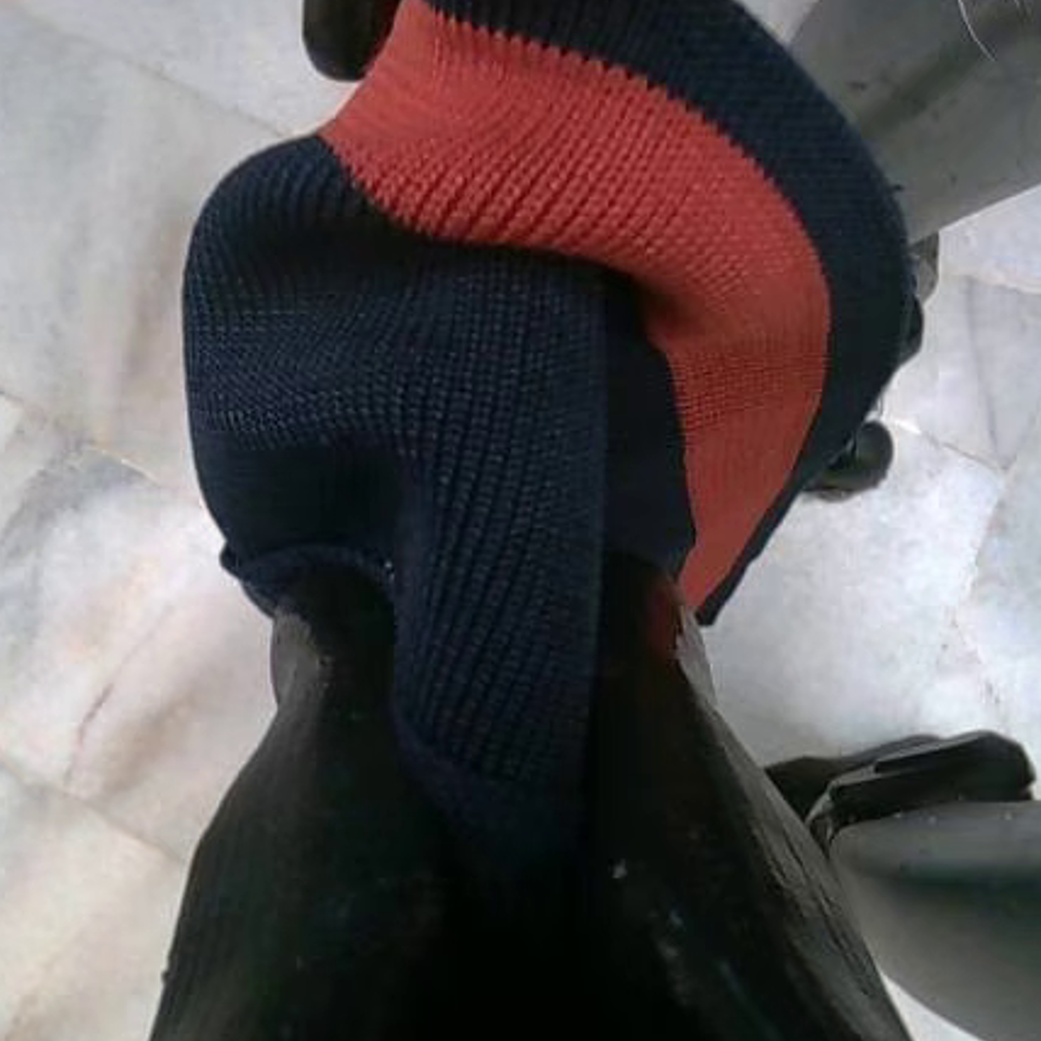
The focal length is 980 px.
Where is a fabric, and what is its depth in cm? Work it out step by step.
Location: (570, 300)
Opposite edges: (351, 565), (813, 85)
Span in pixels = sqrt((813 - 351)^2 + (565 - 85)^2) = 666 px
Actual span: about 5.1 cm
Depth = focal length * actual span / span in pixels = 980 * 5.1 / 666 = 7.5 cm
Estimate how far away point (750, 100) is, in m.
0.063
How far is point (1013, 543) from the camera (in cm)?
67.1
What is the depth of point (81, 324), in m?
0.839
